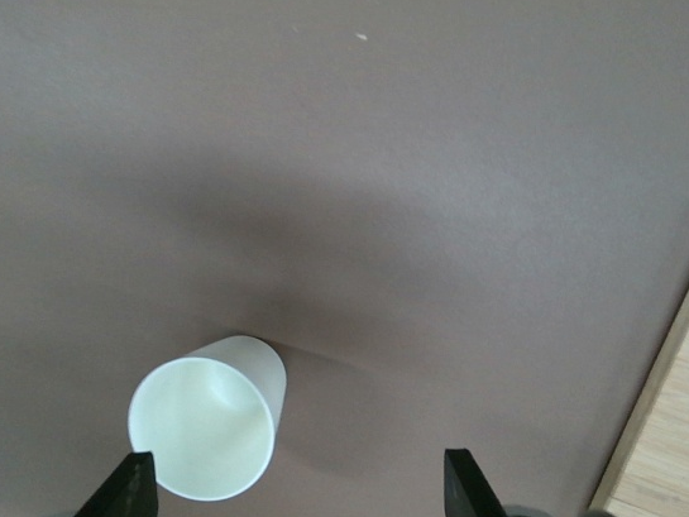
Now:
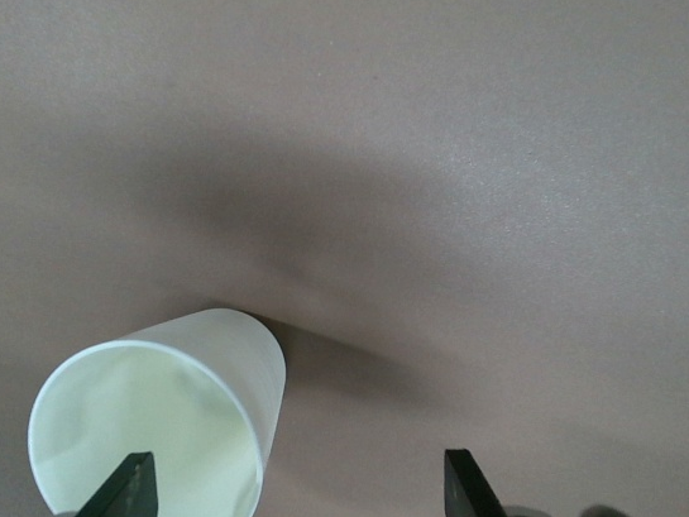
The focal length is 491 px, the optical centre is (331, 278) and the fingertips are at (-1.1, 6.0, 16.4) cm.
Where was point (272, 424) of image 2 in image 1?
[278, 415]
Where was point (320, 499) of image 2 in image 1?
[313, 468]
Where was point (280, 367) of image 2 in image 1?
[282, 375]
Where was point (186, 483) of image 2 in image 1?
[217, 454]
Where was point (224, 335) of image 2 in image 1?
[243, 351]
